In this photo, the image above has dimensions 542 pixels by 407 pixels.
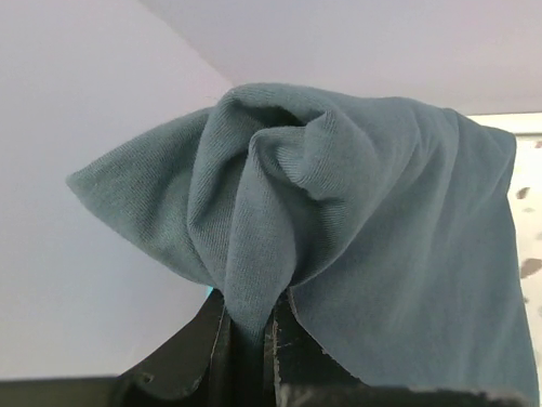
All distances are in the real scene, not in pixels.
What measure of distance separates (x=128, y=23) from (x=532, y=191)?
39.4 cm

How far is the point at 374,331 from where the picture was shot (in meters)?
0.157

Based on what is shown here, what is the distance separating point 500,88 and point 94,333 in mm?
429

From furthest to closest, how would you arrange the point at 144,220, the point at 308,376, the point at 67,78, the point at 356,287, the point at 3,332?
the point at 67,78 > the point at 3,332 > the point at 356,287 > the point at 144,220 > the point at 308,376

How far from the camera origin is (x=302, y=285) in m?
0.142

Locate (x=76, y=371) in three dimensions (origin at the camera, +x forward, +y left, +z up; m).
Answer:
(0.367, 0.172, -0.149)

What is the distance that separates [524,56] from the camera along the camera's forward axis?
331mm

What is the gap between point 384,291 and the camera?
6.22 inches

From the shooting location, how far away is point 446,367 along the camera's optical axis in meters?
0.175

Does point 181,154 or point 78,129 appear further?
point 78,129

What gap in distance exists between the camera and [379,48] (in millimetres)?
371

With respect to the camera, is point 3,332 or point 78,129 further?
point 78,129

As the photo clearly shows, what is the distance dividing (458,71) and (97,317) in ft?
1.288

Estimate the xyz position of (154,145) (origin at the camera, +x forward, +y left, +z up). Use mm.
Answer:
(129, 35, 17)

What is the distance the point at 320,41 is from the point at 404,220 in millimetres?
272

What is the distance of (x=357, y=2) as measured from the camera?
0.324 meters

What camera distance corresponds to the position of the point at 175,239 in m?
0.127

